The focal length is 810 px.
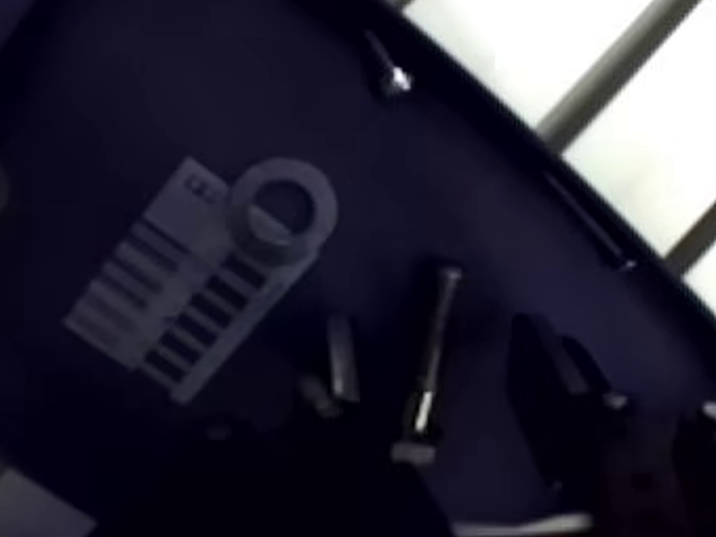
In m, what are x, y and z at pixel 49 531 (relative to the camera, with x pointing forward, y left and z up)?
(0.210, 0.087, -0.076)

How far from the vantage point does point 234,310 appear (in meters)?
0.181

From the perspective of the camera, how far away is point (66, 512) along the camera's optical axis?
0.208 meters

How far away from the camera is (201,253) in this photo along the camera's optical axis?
0.175 m

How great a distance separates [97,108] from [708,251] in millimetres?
153

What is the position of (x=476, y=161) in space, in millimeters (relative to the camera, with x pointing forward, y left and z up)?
(174, -26, 23)

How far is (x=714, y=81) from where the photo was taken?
179 mm

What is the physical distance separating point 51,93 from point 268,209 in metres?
0.053

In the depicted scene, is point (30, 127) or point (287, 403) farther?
point (287, 403)

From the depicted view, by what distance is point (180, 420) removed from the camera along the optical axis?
0.622ft

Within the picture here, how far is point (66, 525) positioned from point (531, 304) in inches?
5.52

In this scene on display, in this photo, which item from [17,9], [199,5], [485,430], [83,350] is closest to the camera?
[17,9]

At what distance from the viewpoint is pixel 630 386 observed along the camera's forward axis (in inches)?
7.87

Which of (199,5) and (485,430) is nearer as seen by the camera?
(199,5)

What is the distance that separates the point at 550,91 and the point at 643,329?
6.5 cm

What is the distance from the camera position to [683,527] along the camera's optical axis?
9.8 cm

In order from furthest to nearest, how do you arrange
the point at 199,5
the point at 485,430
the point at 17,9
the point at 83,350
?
the point at 485,430, the point at 83,350, the point at 199,5, the point at 17,9

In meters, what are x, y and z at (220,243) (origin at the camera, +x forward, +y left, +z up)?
(0.174, 0.030, 0.006)

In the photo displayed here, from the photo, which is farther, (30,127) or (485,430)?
(485,430)

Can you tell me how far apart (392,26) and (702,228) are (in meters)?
0.105

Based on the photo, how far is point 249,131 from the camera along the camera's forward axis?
166 millimetres

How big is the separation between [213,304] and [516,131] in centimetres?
7.6

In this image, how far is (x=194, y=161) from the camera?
0.167 metres
